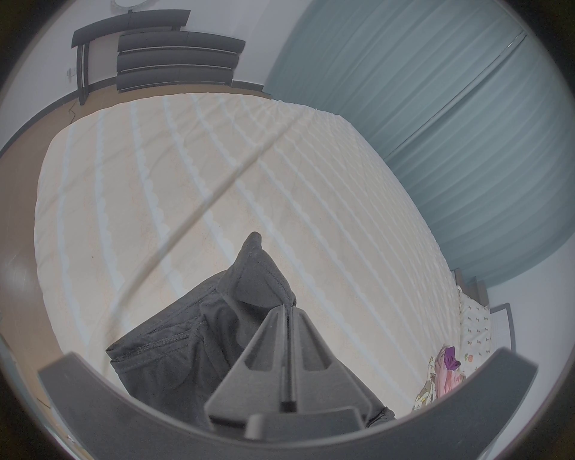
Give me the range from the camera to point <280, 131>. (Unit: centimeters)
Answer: 40.3
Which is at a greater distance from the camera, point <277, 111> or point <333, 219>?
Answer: point <277, 111>
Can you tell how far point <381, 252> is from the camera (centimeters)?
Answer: 38.2
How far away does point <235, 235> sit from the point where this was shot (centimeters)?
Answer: 21.7
